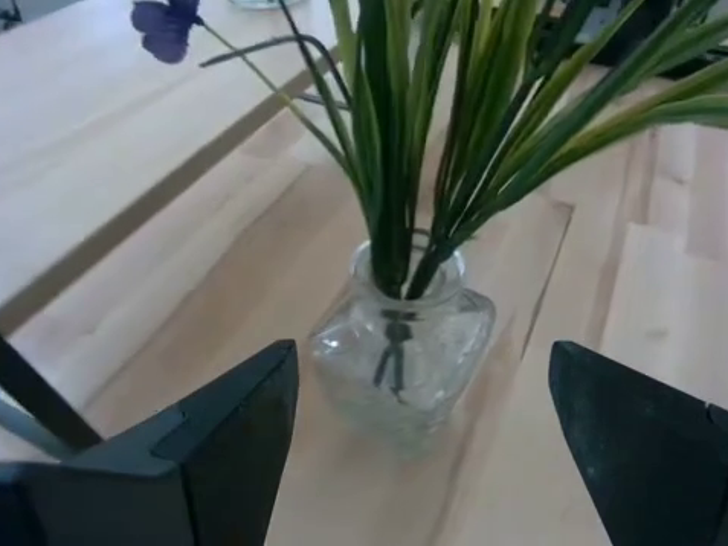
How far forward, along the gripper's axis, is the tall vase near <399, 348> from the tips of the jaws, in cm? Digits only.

8.1

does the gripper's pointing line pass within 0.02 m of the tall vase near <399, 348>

no

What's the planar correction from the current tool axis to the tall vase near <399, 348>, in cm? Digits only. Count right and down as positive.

(-0.3, 4.0)

